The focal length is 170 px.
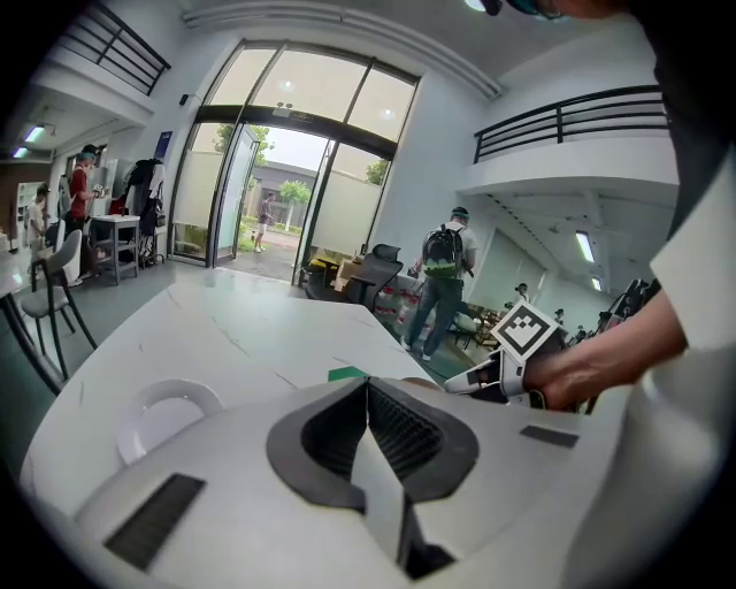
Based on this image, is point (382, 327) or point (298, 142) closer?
point (382, 327)

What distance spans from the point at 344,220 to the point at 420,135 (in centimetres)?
189.9

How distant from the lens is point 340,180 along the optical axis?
96.49 inches

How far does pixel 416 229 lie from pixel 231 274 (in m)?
3.077

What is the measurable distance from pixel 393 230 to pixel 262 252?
2.440m

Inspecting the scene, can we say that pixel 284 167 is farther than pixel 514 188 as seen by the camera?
Yes

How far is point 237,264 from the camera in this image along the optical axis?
9.212ft

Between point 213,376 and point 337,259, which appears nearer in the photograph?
point 213,376

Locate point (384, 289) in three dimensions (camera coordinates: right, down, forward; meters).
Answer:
(0.252, -0.043, 2.381)

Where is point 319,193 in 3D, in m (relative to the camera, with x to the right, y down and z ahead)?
(-0.720, -1.506, 2.391)

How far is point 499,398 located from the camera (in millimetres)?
174

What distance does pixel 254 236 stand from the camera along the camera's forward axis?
9.617ft

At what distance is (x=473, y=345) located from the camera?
10.206 feet

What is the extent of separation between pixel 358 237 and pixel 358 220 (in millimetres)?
282

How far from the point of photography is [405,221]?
8.381 ft

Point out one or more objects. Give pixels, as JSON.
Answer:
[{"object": "plate", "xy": [168, 415]}]

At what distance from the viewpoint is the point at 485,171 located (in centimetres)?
195.1

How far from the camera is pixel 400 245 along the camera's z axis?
8.690 feet
